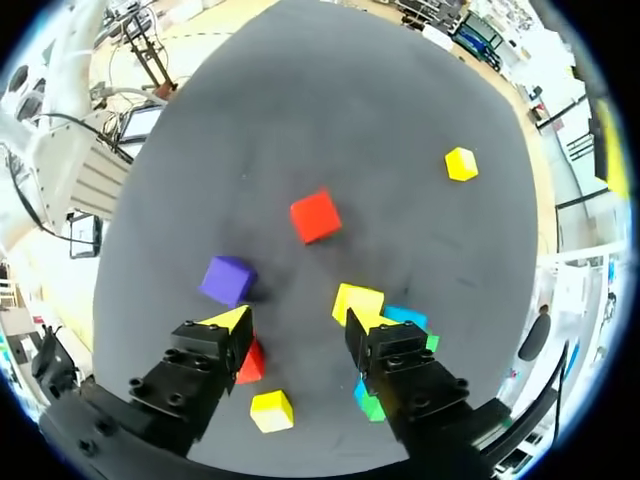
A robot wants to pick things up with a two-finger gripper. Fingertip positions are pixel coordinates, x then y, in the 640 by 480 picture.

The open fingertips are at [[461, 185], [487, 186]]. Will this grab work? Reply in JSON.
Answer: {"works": false, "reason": "slips"}

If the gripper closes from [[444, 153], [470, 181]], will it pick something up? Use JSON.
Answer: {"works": true}

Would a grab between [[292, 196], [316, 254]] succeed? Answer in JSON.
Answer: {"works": true}

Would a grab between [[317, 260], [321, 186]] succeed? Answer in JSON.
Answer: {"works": true}

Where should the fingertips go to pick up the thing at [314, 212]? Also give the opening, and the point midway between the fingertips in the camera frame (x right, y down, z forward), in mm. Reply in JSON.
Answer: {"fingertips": [[283, 233], [340, 210]], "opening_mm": 53, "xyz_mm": [5, -10, 178]}

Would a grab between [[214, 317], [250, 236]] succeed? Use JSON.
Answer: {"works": true}

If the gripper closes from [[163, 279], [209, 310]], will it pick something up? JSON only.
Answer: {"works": false, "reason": "misses"}

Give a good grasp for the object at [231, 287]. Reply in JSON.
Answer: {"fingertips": [[206, 263], [260, 293]]}

